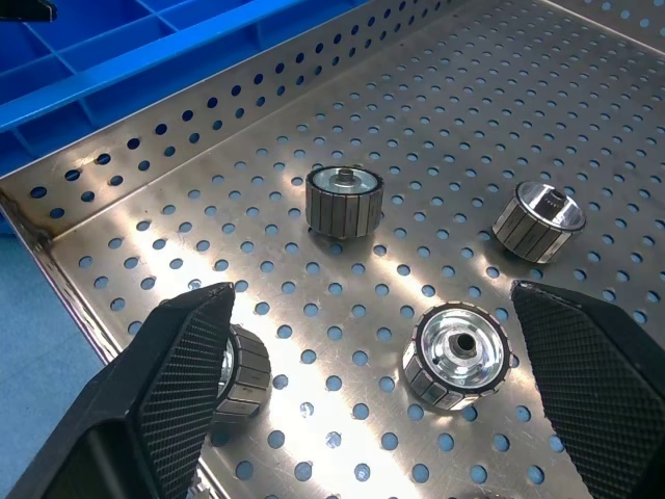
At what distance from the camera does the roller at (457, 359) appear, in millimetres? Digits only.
160
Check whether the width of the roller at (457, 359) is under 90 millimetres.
Yep.
